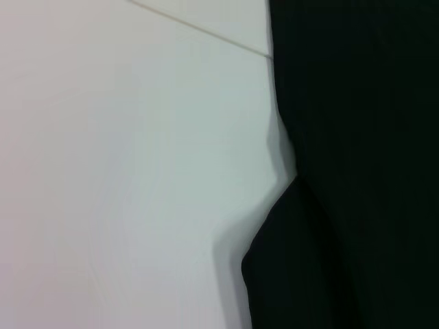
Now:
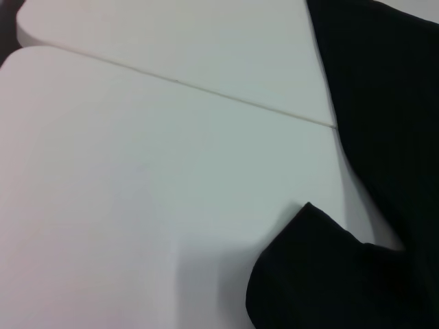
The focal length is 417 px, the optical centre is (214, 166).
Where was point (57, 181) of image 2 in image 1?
out of view
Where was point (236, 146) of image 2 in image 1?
[150, 67]
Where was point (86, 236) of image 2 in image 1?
out of view
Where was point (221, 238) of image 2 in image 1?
[116, 169]
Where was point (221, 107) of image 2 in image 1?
[138, 22]
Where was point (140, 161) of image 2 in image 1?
[23, 73]
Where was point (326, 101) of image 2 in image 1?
[264, 28]
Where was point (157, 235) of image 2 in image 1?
[32, 160]
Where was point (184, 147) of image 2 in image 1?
[84, 62]
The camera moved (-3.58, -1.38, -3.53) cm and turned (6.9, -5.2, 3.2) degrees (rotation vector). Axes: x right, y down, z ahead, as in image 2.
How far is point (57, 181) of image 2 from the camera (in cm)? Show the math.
Same point in image 1: out of view, so can't triangulate
Estimated depth ≈ 25.1 cm
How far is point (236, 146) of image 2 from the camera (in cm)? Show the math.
Same point in image 1: (150, 67)
Lens distortion: small
Without the rotation = (150, 67) rotated by (-6.9, 5.2, -3.2) degrees = (185, 122)
Parallax in x = 185 - 236 = -51 px
Pixels from centre = 185 - 214 = -29 px
Depth = (focal length * move right - pixels from centre * move ahead) / parallax = (417 * (-3.58) - (-29) * (-3.53)) / (-51) = (-1492.86 - 102.37) / (-51) = -1595.23 / (-51) = 31.3 cm
